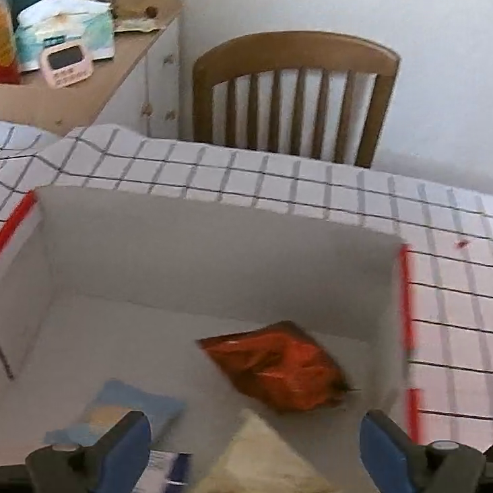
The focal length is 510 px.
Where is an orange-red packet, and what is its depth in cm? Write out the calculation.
Pixel: (275, 368)
Edge pixels: (265, 327), (283, 412)
Apparent size = √((283 - 265)² + (412 - 327)²) = 87 px
Real size ≈ 5.7 cm
Depth = focal length × real size / apparent size = 510 × 5.7 / 87 = 33.4 cm
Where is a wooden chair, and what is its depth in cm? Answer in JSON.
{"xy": [303, 88], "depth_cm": 95.7}
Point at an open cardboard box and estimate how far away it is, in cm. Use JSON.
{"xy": [398, 297], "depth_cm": 31.8}
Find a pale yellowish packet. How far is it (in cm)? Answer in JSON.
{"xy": [262, 479], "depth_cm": 28.1}
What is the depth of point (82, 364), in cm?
36.8
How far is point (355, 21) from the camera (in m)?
0.999
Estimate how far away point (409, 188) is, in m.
0.569
